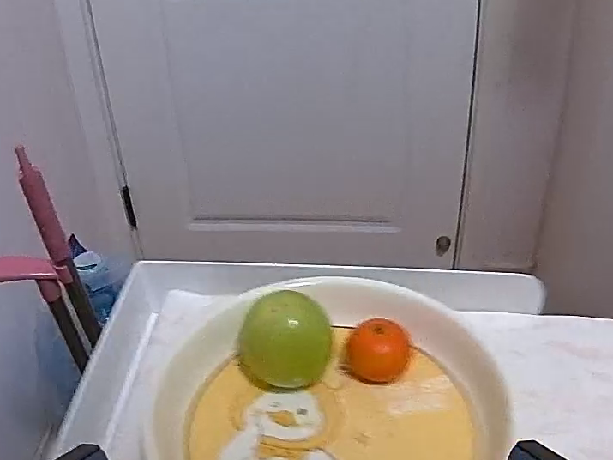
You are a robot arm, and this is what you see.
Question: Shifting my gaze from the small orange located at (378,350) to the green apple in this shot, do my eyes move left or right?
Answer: left

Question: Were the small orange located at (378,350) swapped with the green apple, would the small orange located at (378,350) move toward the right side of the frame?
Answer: no

